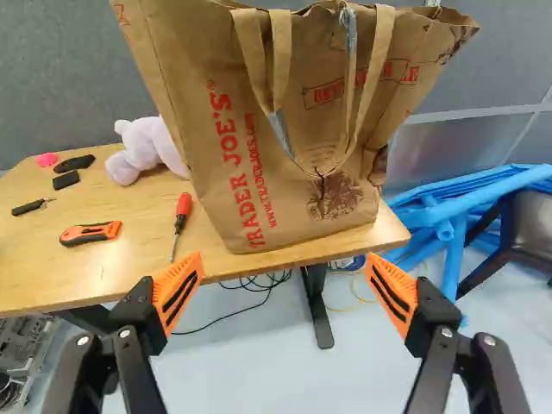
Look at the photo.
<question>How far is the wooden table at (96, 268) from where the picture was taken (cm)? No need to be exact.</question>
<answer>It's 35 cm away.</answer>
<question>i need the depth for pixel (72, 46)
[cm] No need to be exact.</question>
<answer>57 cm.</answer>
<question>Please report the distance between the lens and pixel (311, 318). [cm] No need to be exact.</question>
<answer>97 cm.</answer>
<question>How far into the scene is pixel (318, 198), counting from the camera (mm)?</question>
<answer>It's roughly 350 mm from the lens.</answer>
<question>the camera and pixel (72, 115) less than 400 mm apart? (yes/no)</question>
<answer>no</answer>
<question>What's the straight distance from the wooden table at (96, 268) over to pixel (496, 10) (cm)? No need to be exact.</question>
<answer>That's roughly 149 cm.</answer>
